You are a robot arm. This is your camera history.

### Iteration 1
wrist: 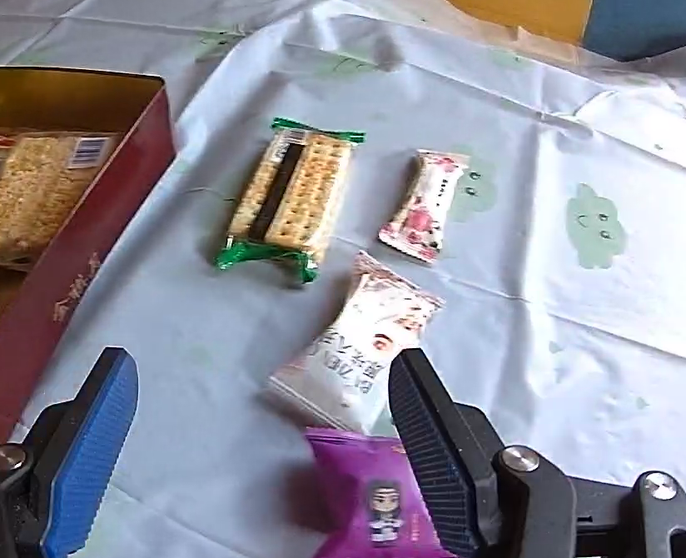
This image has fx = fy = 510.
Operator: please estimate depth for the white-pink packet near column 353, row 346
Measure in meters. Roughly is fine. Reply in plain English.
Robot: 0.23 m, roughly.
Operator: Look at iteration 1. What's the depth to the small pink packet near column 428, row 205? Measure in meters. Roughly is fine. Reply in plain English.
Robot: 0.28 m.

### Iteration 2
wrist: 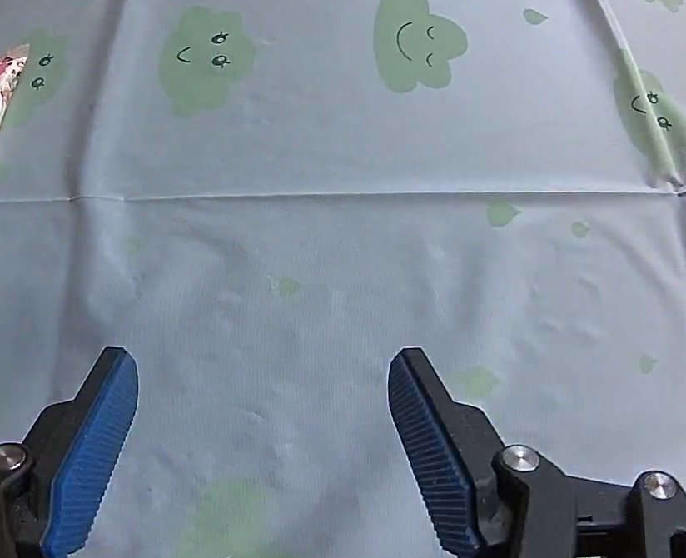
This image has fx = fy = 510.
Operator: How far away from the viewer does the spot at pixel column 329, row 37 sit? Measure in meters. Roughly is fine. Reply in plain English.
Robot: About 0.21 m from the camera.
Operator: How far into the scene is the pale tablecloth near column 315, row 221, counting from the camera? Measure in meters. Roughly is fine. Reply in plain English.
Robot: 0.19 m, roughly.

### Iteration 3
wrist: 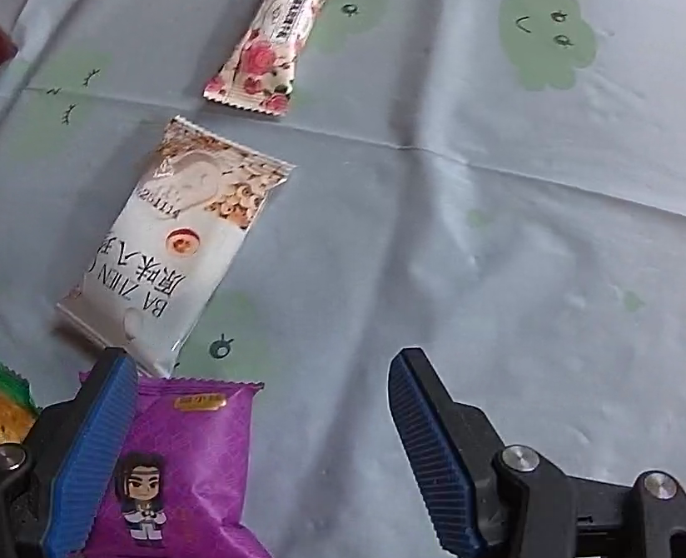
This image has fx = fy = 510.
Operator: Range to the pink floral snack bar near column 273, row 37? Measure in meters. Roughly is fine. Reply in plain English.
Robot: It's roughly 0.18 m from the lens.
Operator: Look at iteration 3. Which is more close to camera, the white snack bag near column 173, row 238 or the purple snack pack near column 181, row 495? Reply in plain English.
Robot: Looks like the purple snack pack.
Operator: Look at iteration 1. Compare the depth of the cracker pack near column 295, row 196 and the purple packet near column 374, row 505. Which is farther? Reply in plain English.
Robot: That's the cracker pack.

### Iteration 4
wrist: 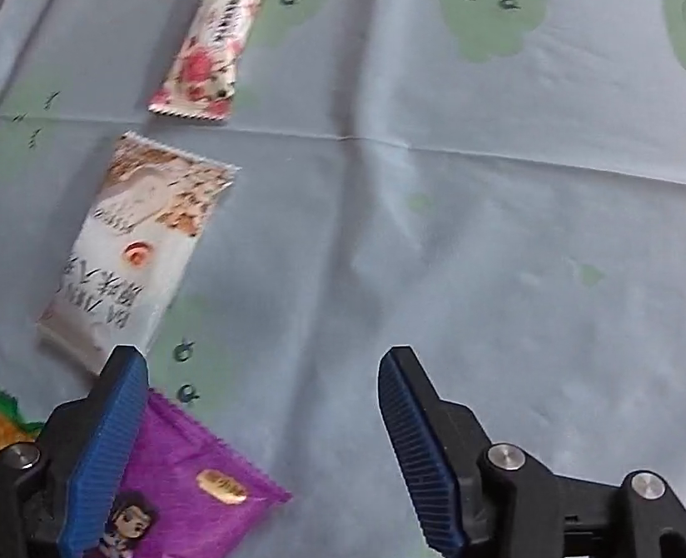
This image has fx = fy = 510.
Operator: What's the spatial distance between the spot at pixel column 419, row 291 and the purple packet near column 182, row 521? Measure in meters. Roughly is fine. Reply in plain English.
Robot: 0.10 m
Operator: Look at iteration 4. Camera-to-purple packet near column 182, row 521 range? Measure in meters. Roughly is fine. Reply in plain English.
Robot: Roughly 0.12 m.

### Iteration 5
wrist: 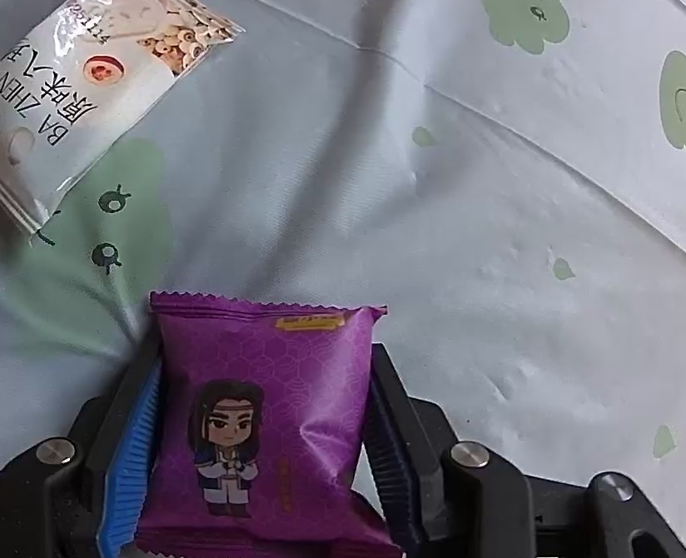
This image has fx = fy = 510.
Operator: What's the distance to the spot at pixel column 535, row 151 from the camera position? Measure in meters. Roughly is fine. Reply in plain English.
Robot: Roughly 0.16 m.
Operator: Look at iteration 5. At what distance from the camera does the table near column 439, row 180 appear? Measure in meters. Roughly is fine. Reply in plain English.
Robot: It's 0.15 m away.
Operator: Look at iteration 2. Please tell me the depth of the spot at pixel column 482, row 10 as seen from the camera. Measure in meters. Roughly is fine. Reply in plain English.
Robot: 0.22 m, roughly.
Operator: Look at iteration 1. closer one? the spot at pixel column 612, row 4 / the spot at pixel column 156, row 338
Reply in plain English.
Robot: Closer: the spot at pixel column 156, row 338
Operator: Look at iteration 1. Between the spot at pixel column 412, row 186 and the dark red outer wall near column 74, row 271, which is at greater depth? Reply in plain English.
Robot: Farther: the spot at pixel column 412, row 186
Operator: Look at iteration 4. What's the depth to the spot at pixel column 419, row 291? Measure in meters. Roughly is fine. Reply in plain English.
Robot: Depth: 0.16 m.
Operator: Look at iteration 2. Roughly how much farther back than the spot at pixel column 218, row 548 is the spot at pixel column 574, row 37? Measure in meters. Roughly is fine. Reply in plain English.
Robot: It's 0.07 m deeper.
